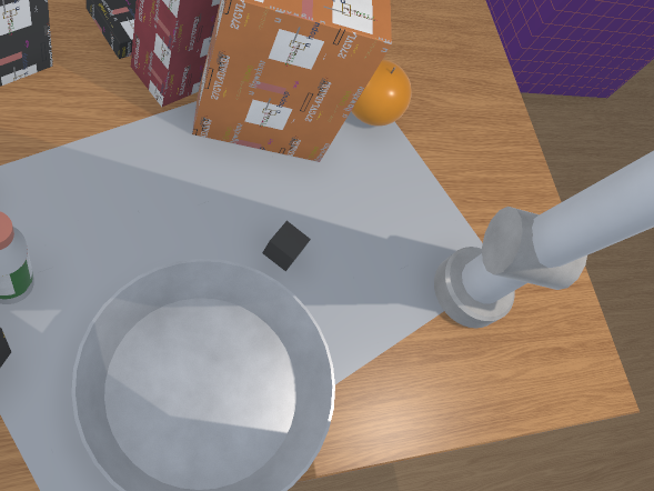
What's the depth to point (248, 176)? Answer in meters. A rough figure will do.
Answer: approx. 0.71m
Which is the far one, point (469, 196) or the cube seen at (285, 246)?
Answer: point (469, 196)
Quick check: how far is point (242, 357) from point (409, 54)? Answer in meters. A rough figure will do.
Answer: approx. 0.52m
In this image, which is closer: point (439, 286) or the box seen at (289, 61)?
Answer: the box seen at (289, 61)
Give me the range from the camera to the pan seen at (203, 391). Answer in meters. A rough figure will do.
Answer: approx. 0.59m
Can you tell if point (409, 54) is closer to the camera than point (242, 357)?
Answer: no
